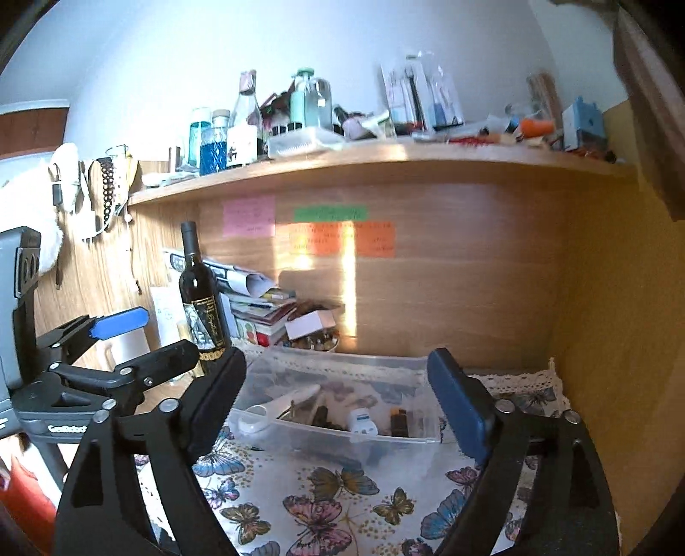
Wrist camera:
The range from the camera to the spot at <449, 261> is 42.3 centimetres.
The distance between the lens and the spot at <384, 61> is 31.9 centimetres.
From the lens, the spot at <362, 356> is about 38.0 centimetres away.
